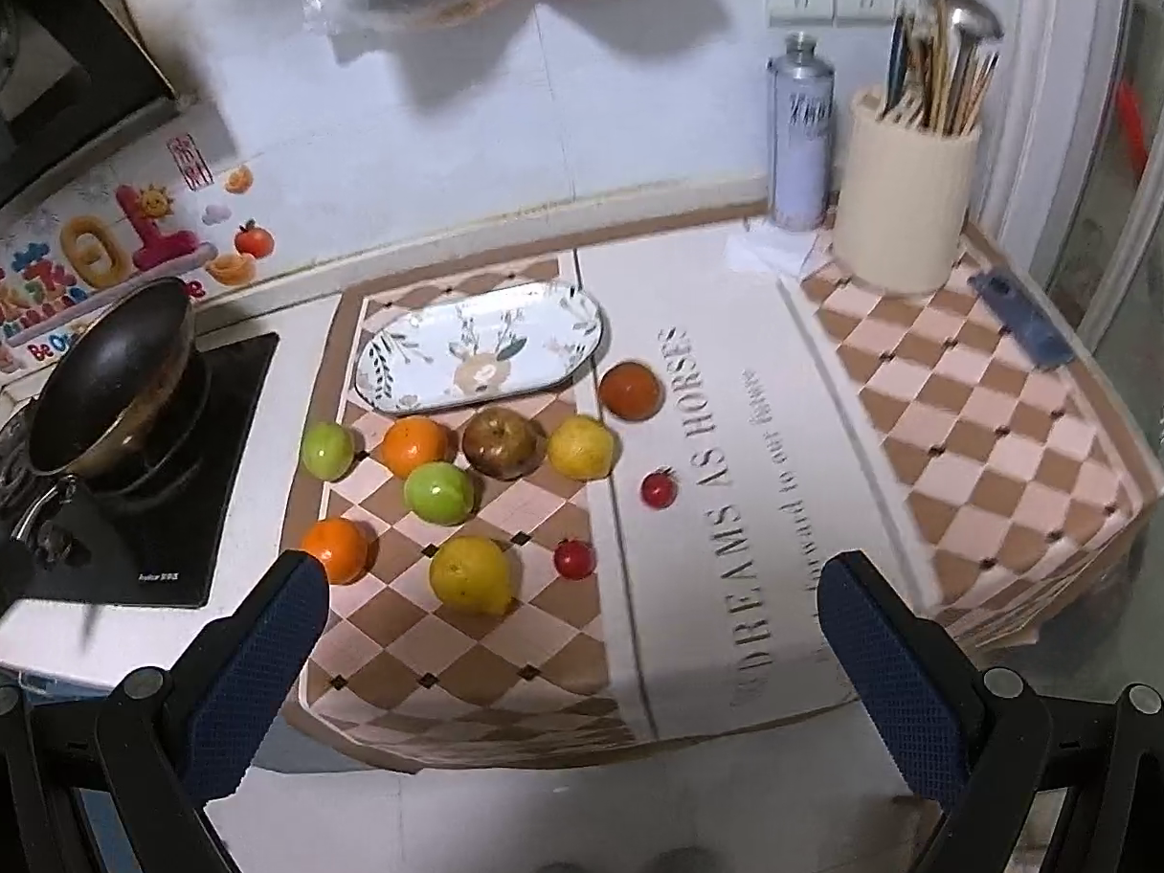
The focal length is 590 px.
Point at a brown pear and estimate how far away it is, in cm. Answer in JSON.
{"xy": [503, 442], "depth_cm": 49.4}
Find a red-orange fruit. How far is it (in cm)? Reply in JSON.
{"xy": [632, 390], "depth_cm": 52.1}
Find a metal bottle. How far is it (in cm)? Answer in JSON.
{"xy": [802, 139], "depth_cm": 59.7}
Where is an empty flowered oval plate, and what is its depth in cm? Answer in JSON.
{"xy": [481, 349], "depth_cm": 63.9}
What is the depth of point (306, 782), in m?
1.011
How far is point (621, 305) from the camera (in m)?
0.654
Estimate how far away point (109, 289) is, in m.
0.717
